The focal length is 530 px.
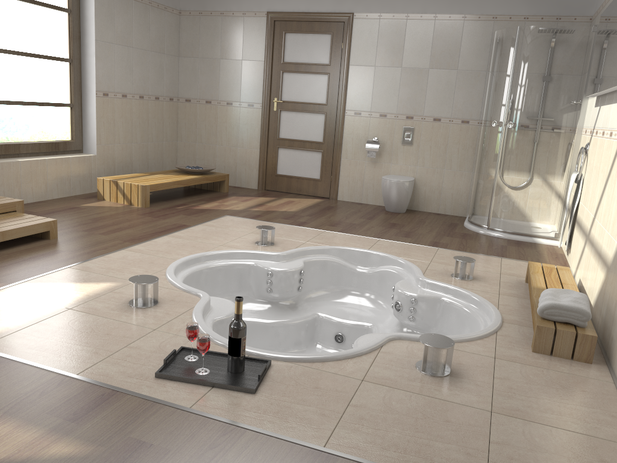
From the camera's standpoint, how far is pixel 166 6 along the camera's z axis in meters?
6.49

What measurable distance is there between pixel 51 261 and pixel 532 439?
287cm

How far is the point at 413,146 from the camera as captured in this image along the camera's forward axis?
19.8ft

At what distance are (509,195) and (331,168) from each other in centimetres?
222

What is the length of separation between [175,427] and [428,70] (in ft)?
16.6

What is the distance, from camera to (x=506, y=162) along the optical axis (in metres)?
4.96

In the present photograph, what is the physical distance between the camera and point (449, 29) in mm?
5691

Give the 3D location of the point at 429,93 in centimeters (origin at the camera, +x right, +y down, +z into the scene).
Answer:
(133, -152, 588)

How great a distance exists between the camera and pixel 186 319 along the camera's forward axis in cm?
263

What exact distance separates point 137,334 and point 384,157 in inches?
170

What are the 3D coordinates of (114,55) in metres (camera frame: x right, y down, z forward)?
(-2.09, -1.91, 5.78)

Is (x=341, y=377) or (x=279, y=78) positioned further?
(x=279, y=78)

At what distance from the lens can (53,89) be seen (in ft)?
17.4

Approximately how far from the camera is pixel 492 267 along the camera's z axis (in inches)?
157

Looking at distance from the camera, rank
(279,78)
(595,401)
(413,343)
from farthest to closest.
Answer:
(279,78)
(413,343)
(595,401)

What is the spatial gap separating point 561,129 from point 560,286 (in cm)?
210

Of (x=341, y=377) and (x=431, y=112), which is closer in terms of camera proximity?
(x=341, y=377)

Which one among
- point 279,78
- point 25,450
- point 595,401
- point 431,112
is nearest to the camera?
point 25,450

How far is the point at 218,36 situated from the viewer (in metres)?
6.63

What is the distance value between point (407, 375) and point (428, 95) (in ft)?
14.1

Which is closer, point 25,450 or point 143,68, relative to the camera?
point 25,450

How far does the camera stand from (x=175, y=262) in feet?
11.4

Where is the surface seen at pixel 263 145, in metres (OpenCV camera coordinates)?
(-0.56, -1.07, 6.68)
